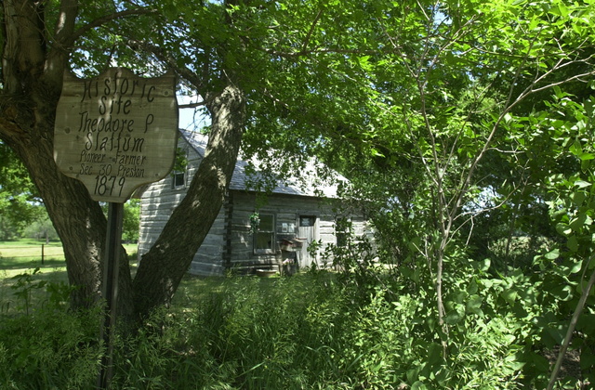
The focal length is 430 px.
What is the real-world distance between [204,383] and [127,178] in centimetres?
156

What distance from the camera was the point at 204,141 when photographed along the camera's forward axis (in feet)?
50.1

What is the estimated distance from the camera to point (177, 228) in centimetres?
457

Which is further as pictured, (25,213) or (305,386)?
(25,213)

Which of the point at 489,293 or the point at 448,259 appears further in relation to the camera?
the point at 448,259

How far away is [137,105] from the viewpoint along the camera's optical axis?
325 cm

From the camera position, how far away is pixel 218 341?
11.6 ft

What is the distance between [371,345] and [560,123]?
2.10 metres

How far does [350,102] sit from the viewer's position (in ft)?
16.8

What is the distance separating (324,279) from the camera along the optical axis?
5.05m

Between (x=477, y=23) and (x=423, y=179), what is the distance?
1.70 metres

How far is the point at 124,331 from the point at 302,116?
3143 millimetres

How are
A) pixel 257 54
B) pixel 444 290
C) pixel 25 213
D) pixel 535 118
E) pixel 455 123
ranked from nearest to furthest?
pixel 535 118
pixel 444 290
pixel 455 123
pixel 257 54
pixel 25 213

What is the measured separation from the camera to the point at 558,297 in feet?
7.60

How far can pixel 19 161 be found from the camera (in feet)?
22.9

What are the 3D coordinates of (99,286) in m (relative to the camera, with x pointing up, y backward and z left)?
(-0.83, -3.87, 1.79)

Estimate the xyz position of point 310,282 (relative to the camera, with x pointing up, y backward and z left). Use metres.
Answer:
(-0.94, -4.58, -0.13)

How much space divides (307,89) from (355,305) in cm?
256

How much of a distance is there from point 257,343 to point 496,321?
1.78 meters

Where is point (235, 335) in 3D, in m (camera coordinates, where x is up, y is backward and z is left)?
(-1.14, -3.48, 0.50)

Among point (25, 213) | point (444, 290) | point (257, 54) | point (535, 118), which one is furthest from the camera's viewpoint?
point (25, 213)

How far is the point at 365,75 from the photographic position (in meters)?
4.43

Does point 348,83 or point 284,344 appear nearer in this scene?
point 284,344
